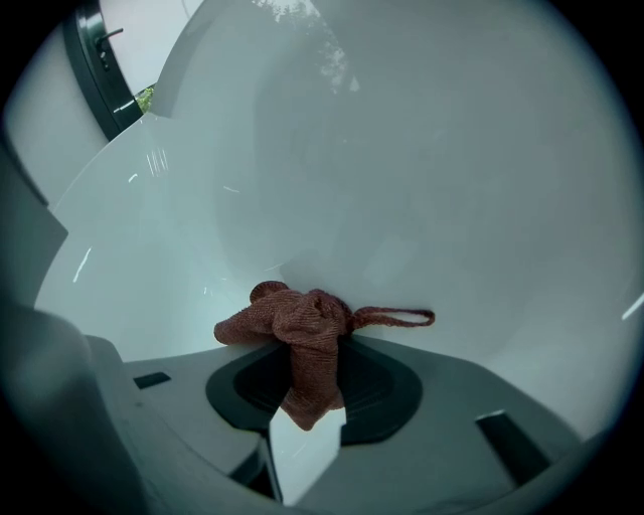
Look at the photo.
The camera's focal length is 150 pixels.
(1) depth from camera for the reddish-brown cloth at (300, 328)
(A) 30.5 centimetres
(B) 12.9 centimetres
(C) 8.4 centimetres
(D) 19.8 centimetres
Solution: C
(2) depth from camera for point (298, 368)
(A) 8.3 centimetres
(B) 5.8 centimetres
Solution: A
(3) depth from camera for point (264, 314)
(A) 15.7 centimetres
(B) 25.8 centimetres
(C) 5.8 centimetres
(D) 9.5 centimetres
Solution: D
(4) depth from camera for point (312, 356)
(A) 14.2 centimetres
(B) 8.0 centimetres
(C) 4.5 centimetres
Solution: B
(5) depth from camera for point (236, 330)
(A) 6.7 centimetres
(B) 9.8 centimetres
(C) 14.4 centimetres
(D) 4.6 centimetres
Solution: B
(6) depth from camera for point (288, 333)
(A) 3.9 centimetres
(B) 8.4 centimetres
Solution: B
